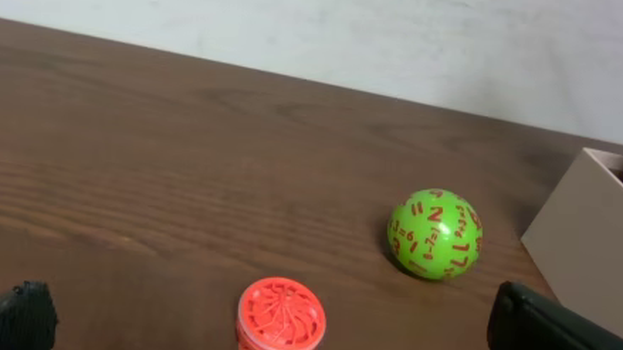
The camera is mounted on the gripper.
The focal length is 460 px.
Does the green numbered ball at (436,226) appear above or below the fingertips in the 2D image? In the 2D image, the green numbered ball at (436,226) is above the fingertips.
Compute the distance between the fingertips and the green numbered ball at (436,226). Estimated at 25.2 centimeters.
